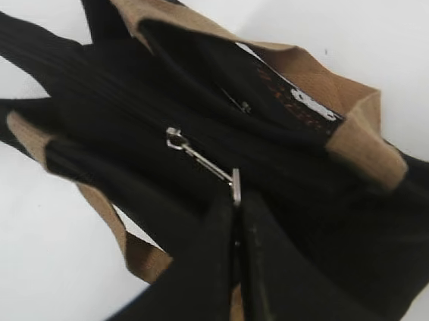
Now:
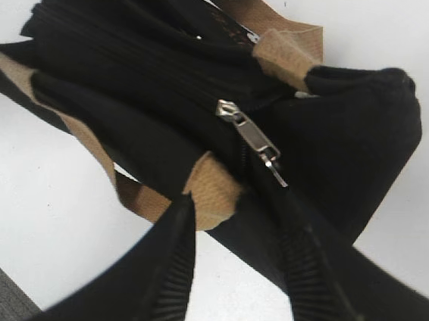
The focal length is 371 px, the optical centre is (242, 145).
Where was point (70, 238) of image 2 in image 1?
[64, 297]
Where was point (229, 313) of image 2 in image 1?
out of view
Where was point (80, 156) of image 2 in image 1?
[82, 204]
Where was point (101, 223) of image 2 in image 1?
[101, 282]
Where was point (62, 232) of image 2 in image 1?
[56, 289]
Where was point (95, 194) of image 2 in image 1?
[96, 247]
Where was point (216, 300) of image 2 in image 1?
out of view
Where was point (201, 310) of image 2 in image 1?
out of view
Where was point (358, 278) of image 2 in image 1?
on the gripper
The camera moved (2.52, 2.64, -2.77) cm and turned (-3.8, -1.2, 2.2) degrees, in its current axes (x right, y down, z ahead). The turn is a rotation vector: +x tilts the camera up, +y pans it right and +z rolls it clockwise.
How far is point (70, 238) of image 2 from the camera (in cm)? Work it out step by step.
Same point in image 1: (64, 297)
Lens distortion: small
Without the rotation = (64, 297) rotated by (3.8, 1.2, -2.2) degrees = (83, 274)
Disparity in y = 274 - 238 = 36 px
Pixels from centre = 274 - 145 = 129 px
Depth = (focal length * move down - pixels from centre * move ahead) / disparity = (371 * 2.64 - 129 * (-2.77)) / 36 = (979.44 - (-357.33)) / 36 = 1336.77 / 36 = 37.1 cm
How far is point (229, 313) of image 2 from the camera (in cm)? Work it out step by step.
Same point in image 1: out of view, so can't triangulate
Depth ~ 32.2 cm
